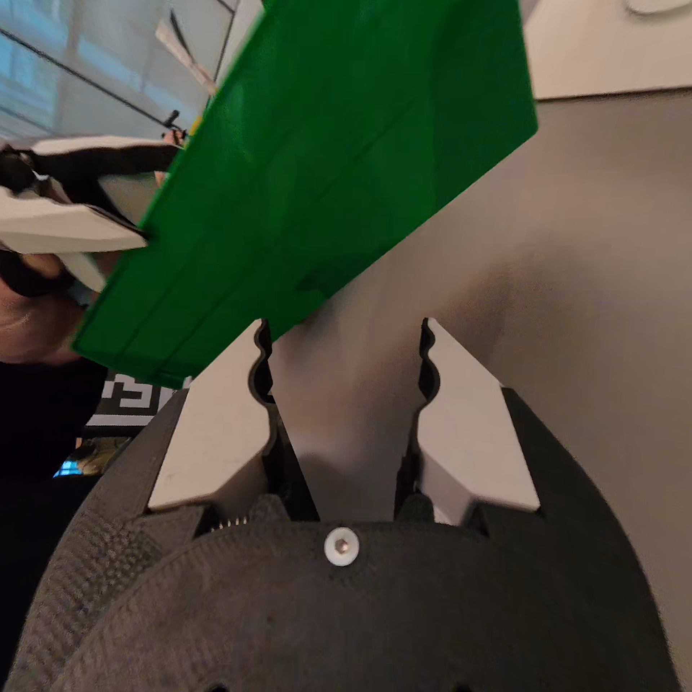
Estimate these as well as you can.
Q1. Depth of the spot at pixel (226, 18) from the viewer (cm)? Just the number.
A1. 360.6

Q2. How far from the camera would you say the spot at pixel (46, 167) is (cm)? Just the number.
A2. 17.9

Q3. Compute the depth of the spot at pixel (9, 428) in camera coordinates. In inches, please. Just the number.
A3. 11.0

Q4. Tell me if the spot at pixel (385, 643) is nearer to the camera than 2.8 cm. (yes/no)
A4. No.

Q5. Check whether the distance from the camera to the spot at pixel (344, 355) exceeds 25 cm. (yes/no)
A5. Yes.

